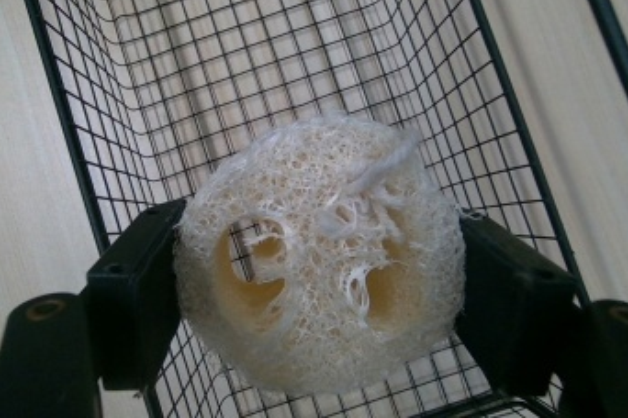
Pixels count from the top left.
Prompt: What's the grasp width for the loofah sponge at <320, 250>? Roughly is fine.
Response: 0.06 m

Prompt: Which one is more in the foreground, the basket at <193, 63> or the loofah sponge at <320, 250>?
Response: the loofah sponge

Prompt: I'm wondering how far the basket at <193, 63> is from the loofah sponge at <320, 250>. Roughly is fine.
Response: 0.17 m

